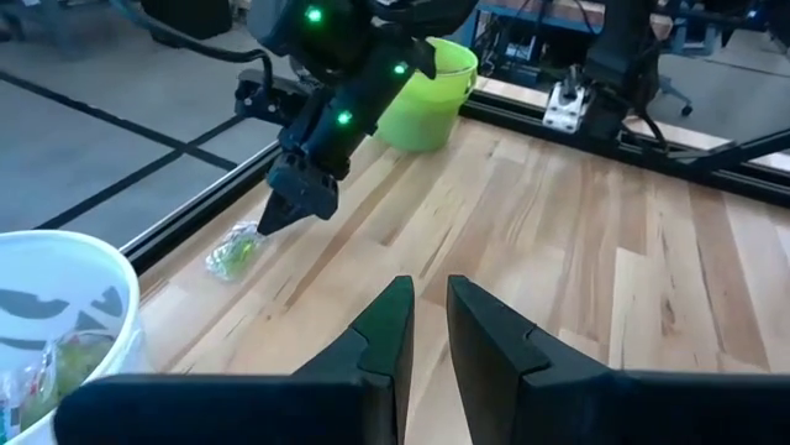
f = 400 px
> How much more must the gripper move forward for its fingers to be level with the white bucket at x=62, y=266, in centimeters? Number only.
13.0
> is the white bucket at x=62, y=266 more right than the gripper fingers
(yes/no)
No.
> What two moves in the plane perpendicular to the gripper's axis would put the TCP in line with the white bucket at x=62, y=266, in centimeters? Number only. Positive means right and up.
-22.4, -5.5
